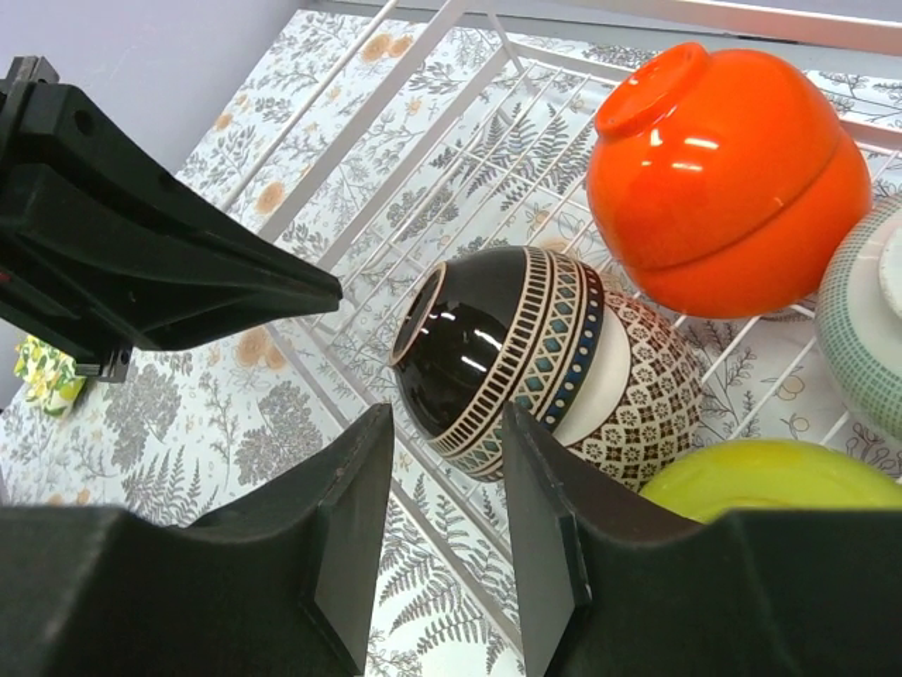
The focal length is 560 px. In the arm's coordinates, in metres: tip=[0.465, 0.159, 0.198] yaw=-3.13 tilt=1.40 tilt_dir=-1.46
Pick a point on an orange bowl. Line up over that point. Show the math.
Orange bowl: at (727, 184)
Spot straight below the gripper: (620, 527)
Error right in the picture ≈ 0.086 m
Error up in the picture ≈ 0.107 m
Picture right, in the arm's axes = (cos(yaw), sin(yaw)) = (cos(-3.13), sin(-3.13)) = (-1.000, -0.012)
Picture up, in the arm's axes = (-sin(yaw), cos(yaw)) = (0.012, -1.000)
Move = error right × picture right + error up × picture up = 0.086 × (-1.000, -0.012) + 0.107 × (0.012, -1.000) = (-0.085, -0.108) m
New position = tip + move = (0.465, 0.159) + (-0.085, -0.108) = (0.380, 0.051) m
Distance to move = √((-0.085)² + (-0.108)²) = 0.137 m
Lined up before the move (within 0.02 m)? 0.137 ≥ 0.02, so no
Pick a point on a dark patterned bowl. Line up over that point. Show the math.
Dark patterned bowl: at (502, 323)
Spot straight below the gripper: (620, 527)
Error right in the picture ≈ -0.002 m
Error up in the picture ≈ 0.054 m
Picture right, in the arm's axes = (cos(yaw), sin(yaw)) = (cos(-3.13), sin(-3.13)) = (-1.000, -0.012)
Picture up, in the arm's axes = (-sin(yaw), cos(yaw)) = (0.012, -1.000)
Move = error right × picture right + error up × picture up = -0.002 × (-1.000, -0.012) + 0.054 × (0.012, -1.000) = (0.003, -0.054) m
New position = tip + move = (0.465, 0.159) + (0.003, -0.054) = (0.468, 0.105) m
Distance to move = √(0.003² + (-0.054)²) = 0.054 m
Lined up before the move (within 0.02 m)? 0.054 ≥ 0.02, so no
